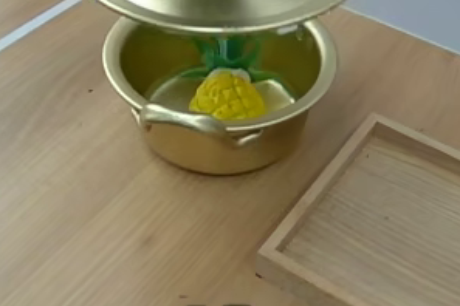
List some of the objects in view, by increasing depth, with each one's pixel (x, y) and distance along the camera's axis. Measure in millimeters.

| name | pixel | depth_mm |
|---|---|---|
| yellow toy pineapple | [226, 90] | 419 |
| gold metal pot | [144, 64] | 467 |

